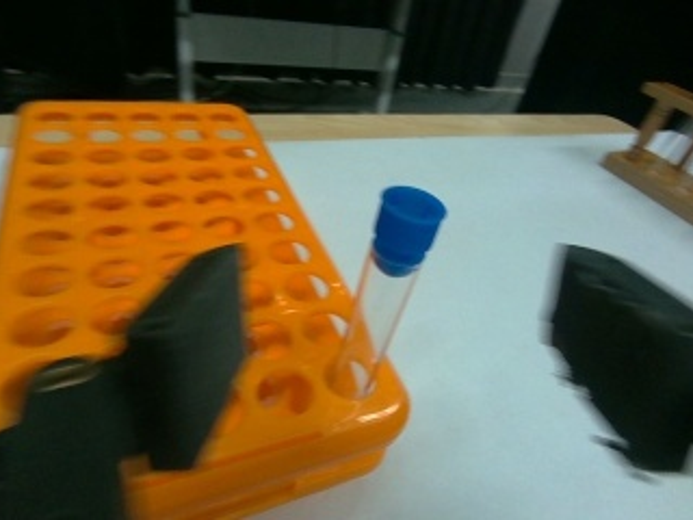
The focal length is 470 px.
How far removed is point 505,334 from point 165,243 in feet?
0.592

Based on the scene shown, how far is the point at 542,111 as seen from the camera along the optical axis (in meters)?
1.504

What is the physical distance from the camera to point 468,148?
0.447 metres

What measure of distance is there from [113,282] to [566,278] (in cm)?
15.7

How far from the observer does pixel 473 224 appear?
342 millimetres

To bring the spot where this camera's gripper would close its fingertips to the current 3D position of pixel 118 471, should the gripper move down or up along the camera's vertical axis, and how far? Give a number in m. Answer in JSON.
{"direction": "down", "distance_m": 0.017}

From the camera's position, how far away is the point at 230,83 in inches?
82.13

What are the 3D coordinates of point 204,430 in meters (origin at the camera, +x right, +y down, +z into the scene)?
(-0.022, 0.026, 0.073)

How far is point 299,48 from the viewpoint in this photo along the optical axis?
1.715 m

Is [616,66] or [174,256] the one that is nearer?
[174,256]

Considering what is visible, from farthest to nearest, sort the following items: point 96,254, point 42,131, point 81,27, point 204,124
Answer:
point 81,27
point 204,124
point 42,131
point 96,254

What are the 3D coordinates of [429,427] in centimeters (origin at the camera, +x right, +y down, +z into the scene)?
(3.6, 7.3, 20.4)

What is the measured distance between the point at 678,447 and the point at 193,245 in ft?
0.575

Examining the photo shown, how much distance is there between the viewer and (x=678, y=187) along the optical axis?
1.395 feet

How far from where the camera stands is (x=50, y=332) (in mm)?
154

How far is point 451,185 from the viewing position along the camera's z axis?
384 mm

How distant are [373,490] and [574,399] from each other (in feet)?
0.381

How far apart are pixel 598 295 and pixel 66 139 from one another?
263 millimetres

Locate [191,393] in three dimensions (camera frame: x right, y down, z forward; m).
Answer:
(-0.022, 0.019, 0.068)

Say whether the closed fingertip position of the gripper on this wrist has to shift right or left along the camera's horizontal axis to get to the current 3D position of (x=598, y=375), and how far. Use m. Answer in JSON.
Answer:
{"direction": "right", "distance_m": 0.030}

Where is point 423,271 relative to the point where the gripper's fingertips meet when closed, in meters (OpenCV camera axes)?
(0.035, 0.000, 0.175)

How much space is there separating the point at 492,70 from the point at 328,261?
2.750 meters

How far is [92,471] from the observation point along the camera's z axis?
0.173 feet

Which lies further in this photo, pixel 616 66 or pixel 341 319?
pixel 616 66

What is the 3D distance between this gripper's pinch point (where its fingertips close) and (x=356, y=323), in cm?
3.1

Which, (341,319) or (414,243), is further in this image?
(341,319)

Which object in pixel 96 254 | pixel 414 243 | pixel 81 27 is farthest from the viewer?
pixel 81 27
